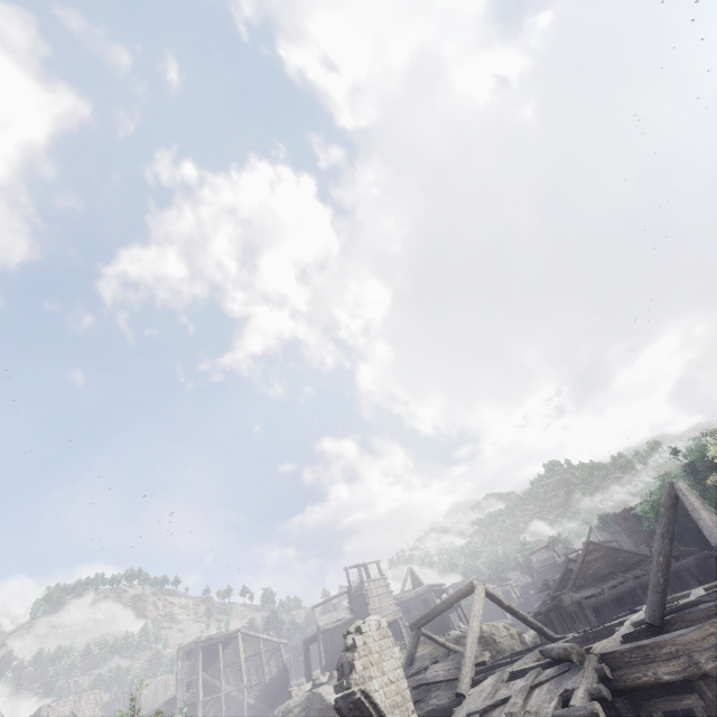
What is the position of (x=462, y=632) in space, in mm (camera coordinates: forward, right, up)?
(34969, 10108, -26718)

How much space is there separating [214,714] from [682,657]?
51.8 m

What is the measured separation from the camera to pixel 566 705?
8.94 metres

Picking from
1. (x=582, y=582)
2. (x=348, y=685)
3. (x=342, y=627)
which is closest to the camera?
(x=348, y=685)

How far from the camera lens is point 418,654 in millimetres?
17609

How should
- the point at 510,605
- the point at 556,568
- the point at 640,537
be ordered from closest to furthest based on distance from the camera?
1. the point at 510,605
2. the point at 640,537
3. the point at 556,568

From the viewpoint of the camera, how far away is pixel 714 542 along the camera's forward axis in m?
9.88

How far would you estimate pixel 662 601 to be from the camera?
1107 centimetres

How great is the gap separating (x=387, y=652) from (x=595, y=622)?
26.9m

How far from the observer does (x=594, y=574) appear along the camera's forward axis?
33.0 metres

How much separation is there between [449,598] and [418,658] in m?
3.24

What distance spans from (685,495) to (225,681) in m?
53.0

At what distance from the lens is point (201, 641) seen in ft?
141

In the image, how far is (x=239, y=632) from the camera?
147 ft

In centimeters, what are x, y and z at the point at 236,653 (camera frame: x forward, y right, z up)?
(4478, -1518, -3687)

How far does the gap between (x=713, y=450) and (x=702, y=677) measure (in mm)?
17562

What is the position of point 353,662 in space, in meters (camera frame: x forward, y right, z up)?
(11.16, -0.16, -9.47)

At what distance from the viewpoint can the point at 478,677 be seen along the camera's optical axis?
51.9ft

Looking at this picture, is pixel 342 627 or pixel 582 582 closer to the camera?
pixel 582 582

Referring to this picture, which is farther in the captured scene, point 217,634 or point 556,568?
point 556,568

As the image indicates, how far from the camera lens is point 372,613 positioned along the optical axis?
35406mm

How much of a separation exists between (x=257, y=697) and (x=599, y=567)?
41140mm
